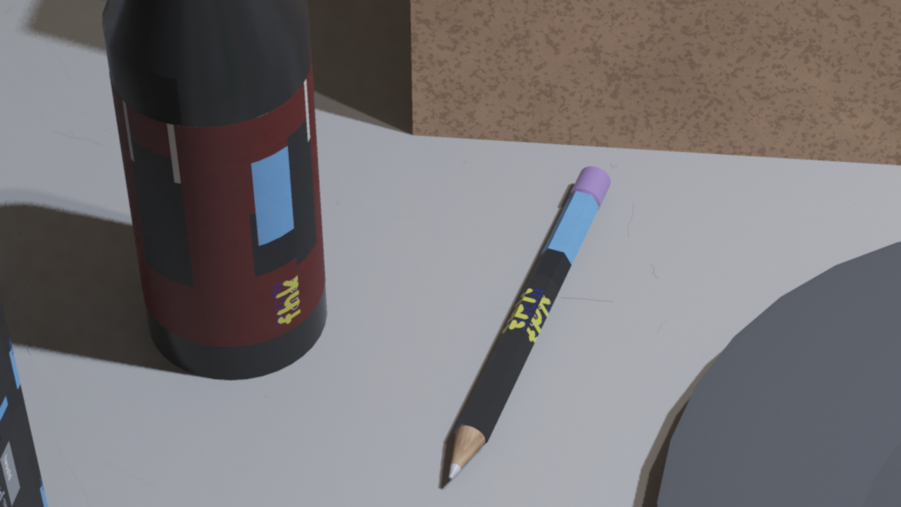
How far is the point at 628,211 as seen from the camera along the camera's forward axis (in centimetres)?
66.9

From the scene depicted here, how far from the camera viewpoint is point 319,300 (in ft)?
2.027

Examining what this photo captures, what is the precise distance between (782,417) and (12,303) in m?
0.244

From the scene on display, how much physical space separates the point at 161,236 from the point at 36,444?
0.075 meters

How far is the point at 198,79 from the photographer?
53.2cm

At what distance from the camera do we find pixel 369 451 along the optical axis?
59.5 centimetres

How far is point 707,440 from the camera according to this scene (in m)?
0.579

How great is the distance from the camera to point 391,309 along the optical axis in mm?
637

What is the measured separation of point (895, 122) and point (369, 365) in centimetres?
19.8

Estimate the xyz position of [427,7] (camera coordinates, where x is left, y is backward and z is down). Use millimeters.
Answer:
(7, -657, -81)

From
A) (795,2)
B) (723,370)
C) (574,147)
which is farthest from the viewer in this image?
(574,147)

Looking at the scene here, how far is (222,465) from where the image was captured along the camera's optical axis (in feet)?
1.938

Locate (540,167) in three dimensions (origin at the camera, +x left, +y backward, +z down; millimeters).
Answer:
(-31, -685, -29)

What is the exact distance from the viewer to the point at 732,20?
25.57 inches

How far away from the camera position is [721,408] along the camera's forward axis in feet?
1.929

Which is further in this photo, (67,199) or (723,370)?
(67,199)

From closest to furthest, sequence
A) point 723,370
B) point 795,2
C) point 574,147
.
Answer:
1. point 723,370
2. point 795,2
3. point 574,147

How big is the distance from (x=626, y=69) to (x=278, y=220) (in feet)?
0.494

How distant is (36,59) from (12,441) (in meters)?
0.250

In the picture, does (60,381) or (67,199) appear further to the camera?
(67,199)

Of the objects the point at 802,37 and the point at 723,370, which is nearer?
the point at 723,370

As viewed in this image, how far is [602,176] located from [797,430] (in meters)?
0.123

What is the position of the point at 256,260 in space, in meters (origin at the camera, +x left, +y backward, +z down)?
(0.056, -0.582, 0.002)
